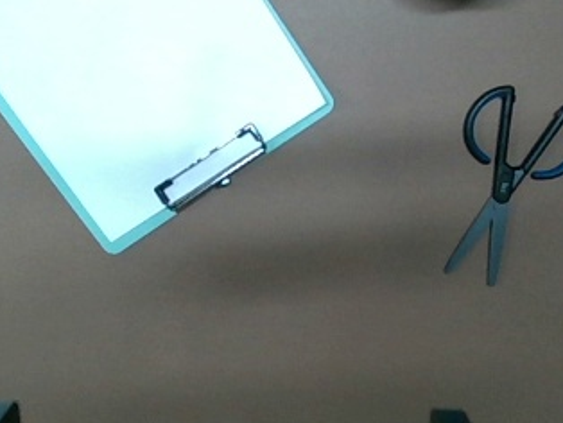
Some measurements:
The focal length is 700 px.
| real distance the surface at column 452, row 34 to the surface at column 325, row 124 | 120 millimeters |
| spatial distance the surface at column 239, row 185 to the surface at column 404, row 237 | 141 millimeters |
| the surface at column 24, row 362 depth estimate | 597 millimeters |
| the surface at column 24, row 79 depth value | 533 millimeters |
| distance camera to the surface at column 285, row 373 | 603 millimeters |
